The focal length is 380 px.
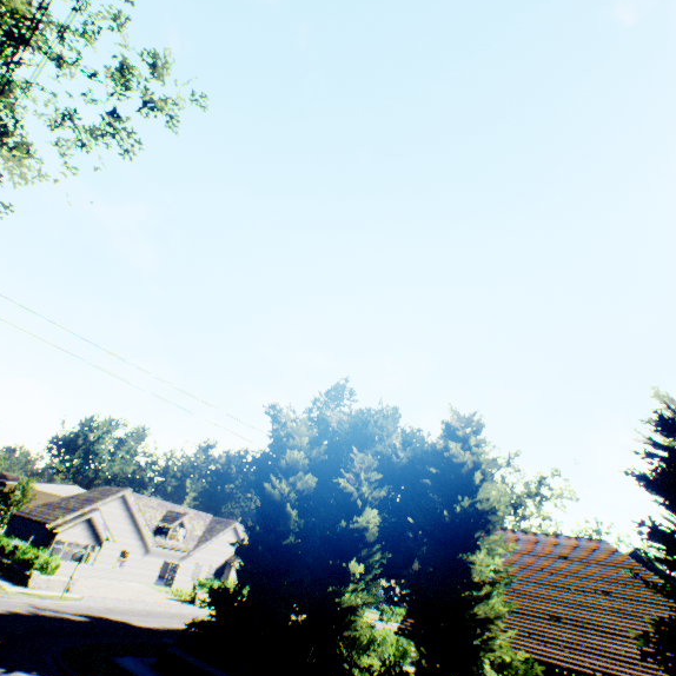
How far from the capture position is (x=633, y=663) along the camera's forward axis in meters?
10.8

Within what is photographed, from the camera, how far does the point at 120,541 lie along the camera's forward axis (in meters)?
38.0

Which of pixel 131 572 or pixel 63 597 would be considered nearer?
pixel 63 597

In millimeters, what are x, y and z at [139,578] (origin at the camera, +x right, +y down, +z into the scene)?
(-19962, 24375, 38766)

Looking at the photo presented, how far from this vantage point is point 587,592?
44.7ft

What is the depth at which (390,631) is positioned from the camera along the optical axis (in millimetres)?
26232

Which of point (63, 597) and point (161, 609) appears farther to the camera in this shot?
point (161, 609)

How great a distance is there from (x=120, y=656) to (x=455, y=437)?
1615 centimetres

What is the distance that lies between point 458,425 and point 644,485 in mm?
6007

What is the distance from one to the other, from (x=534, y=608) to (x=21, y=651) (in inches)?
734

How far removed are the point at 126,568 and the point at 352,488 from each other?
35.6m

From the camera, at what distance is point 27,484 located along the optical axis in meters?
55.1

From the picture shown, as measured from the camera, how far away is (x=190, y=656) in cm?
1471

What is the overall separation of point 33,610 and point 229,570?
29.5 meters

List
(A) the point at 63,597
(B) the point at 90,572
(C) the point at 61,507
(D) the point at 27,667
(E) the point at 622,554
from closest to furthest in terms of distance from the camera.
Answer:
(D) the point at 27,667
(E) the point at 622,554
(A) the point at 63,597
(B) the point at 90,572
(C) the point at 61,507

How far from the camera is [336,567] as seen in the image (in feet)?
45.6

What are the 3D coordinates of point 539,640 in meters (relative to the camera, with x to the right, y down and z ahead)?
(6.60, 9.87, 12.24)

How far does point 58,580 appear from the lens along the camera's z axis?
25786 millimetres

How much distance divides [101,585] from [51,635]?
61.3 ft

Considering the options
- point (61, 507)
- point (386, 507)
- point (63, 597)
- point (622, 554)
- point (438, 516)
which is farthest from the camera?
point (61, 507)

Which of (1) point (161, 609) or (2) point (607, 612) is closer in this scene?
(2) point (607, 612)

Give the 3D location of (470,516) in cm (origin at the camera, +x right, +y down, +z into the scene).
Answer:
(429, 578, 1213)

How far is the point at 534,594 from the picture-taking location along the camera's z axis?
14.2 m
